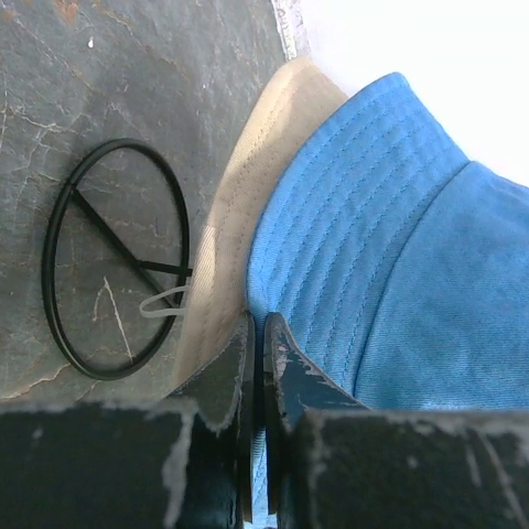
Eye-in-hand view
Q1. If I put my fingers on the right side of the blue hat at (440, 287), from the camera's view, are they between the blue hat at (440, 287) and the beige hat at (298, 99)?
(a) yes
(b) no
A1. b

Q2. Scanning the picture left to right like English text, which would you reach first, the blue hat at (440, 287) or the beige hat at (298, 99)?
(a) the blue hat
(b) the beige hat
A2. b

